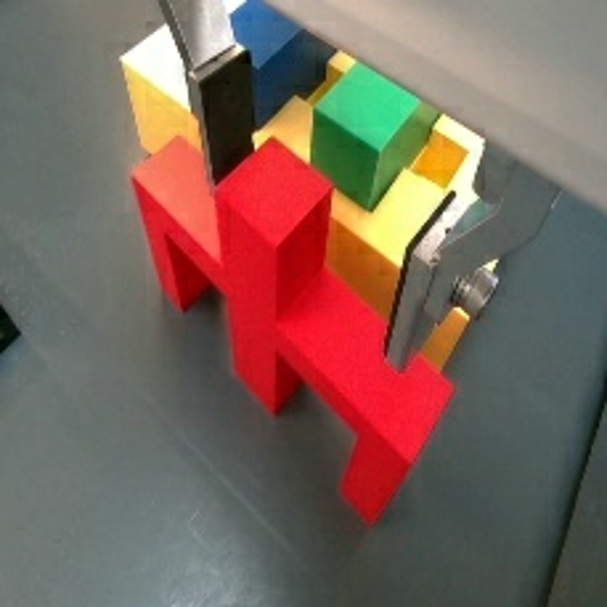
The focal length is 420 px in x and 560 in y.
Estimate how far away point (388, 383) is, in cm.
15.1
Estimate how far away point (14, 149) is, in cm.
29.3
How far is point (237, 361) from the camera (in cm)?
21.5
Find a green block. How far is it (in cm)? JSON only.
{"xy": [369, 128], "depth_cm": 18.7}
